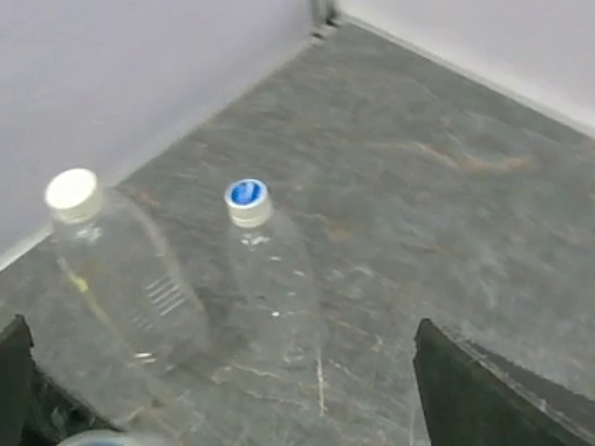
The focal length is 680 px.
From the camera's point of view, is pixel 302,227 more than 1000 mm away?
no
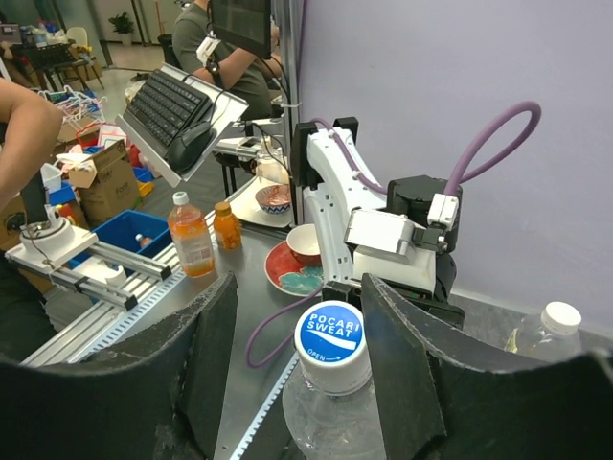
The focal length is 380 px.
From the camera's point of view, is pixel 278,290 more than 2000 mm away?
no
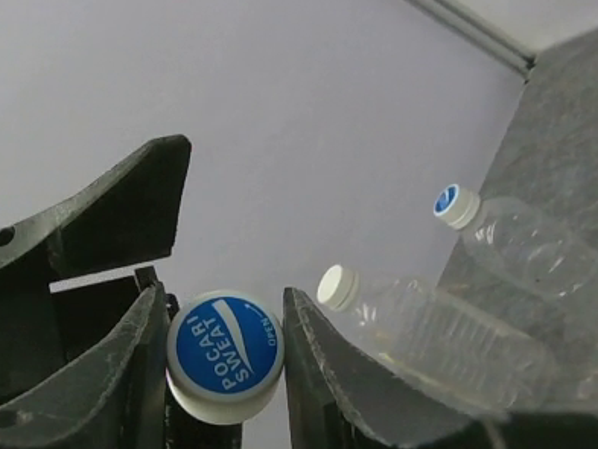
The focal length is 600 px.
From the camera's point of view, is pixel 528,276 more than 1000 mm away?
no
